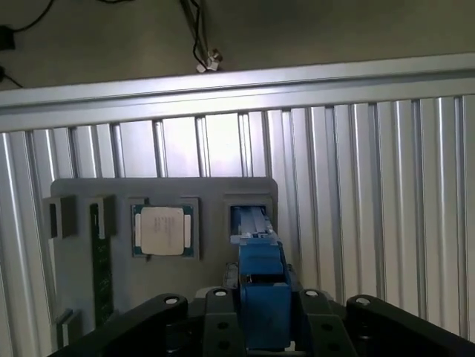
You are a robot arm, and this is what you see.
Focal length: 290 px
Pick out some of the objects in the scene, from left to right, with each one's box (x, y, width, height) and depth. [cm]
gray plastic board: [51, 178, 227, 154]; 26.9 cm
green RAM module: [90, 204, 24, 124]; 25.4 cm

